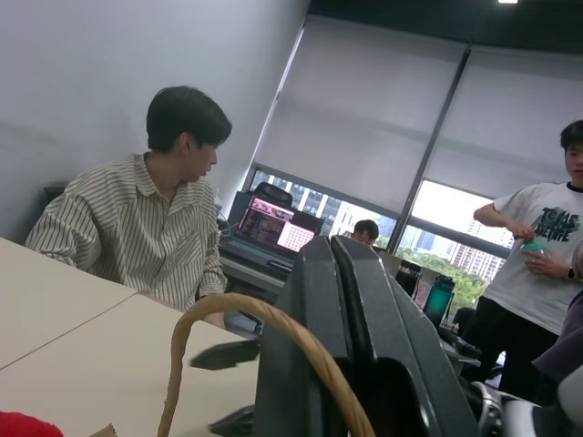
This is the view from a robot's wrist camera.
Distance from point x=265, y=311 to the striped shirt located at x=137, y=232?
Answer: 39.5 inches.
Which is closer to the camera if you compare point x=88, y=221 and point x=371, y=300?
Answer: Point x=371, y=300.
Depth to the striped shirt located at x=137, y=232, please.
Answer: 38.5 inches.
